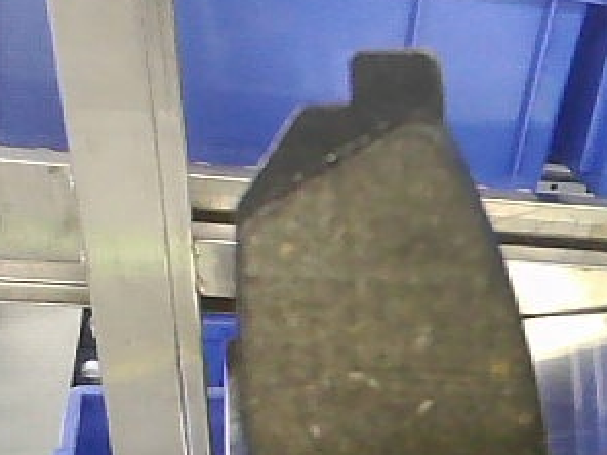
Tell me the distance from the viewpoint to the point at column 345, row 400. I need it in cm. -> 10.8 cm
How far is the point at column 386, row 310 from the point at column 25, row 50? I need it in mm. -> 631 mm
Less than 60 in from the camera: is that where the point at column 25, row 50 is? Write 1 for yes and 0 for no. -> 1
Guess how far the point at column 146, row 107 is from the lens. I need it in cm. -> 59.4 cm
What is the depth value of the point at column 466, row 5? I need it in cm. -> 72.9 cm
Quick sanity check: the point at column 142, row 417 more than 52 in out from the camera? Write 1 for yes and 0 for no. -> 0
